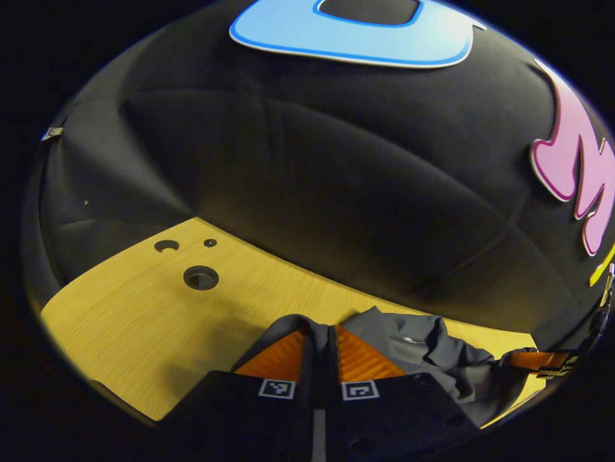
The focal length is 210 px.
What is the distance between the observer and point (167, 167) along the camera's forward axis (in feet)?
1.020

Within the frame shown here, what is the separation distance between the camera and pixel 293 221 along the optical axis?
0.948 ft

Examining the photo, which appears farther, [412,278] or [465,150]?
[412,278]

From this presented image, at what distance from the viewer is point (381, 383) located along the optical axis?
0.197 ft

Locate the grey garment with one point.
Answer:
(428,350)

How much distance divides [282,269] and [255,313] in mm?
112

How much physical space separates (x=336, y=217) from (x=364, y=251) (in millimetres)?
69

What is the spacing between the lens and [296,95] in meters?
0.173

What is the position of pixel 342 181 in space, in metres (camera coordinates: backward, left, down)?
(-0.222, -0.038, -0.064)

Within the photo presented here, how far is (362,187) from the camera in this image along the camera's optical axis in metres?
0.218

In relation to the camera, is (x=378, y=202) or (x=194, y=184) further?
(x=194, y=184)

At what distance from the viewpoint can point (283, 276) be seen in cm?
32.7

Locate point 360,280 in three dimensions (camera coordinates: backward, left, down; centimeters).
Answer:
(-32.0, -8.7, 9.1)

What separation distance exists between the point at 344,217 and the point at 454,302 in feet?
0.897

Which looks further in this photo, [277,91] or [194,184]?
[194,184]

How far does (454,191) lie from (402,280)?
0.175 metres

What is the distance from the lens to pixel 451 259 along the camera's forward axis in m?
0.228

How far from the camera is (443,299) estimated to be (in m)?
0.282
